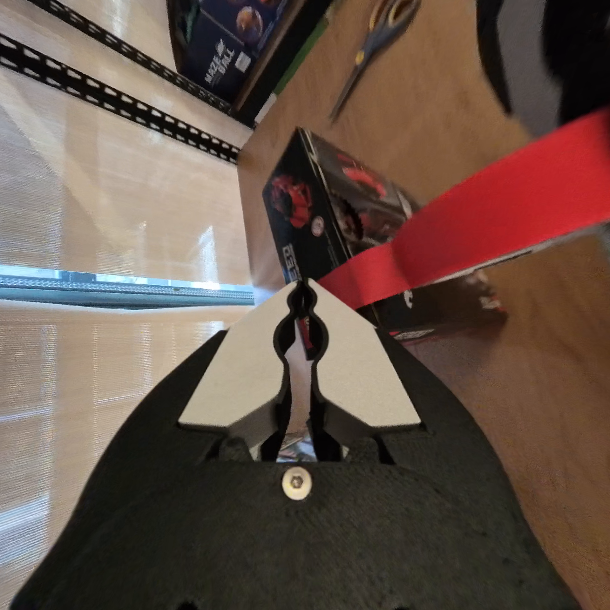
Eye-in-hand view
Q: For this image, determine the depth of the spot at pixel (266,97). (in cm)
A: roughly 78.5 centimeters
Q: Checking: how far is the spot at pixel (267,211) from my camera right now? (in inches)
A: roughly 7.7 inches
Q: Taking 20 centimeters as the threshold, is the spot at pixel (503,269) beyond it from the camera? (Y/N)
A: Y
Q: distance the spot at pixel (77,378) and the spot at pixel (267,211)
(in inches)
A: roughly 18.1 inches
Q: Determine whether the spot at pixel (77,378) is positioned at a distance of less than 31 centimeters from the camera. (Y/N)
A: N
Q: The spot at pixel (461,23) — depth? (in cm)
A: roughly 34.0 centimeters
